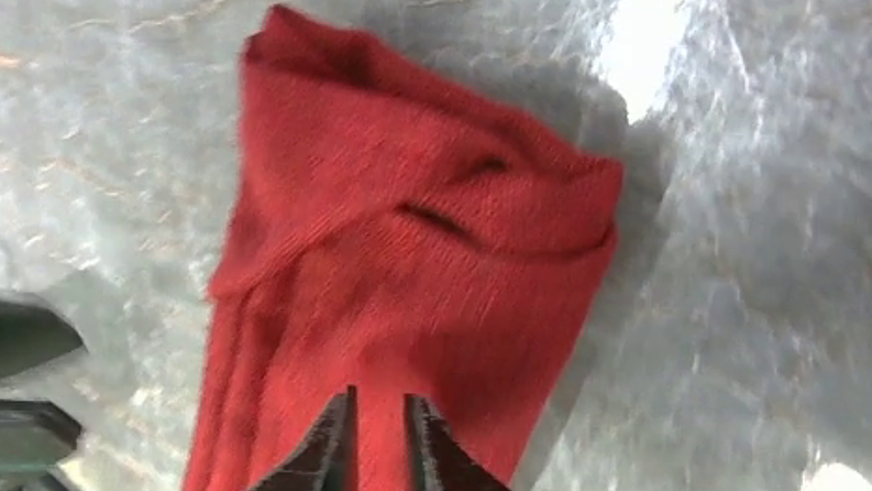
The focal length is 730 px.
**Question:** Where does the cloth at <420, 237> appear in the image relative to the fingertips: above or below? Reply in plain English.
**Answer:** In the image, the cloth at <420, 237> is above the fingertips.

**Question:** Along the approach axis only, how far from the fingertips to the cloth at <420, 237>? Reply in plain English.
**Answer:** The approach-axis offset between the TCP and the cloth at <420, 237> is 2.1 cm.

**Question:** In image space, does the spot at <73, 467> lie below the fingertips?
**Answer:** Yes.

